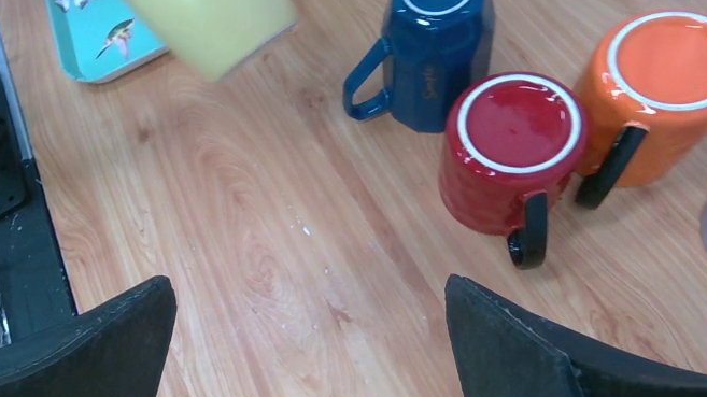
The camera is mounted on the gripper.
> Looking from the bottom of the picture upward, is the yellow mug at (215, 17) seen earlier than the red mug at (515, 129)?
No
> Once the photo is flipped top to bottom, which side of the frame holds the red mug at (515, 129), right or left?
Right
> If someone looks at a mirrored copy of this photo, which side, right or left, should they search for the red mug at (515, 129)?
Left
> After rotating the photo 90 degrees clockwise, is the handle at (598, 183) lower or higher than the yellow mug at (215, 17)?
Lower
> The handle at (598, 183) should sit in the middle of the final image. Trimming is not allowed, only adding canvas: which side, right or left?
Right
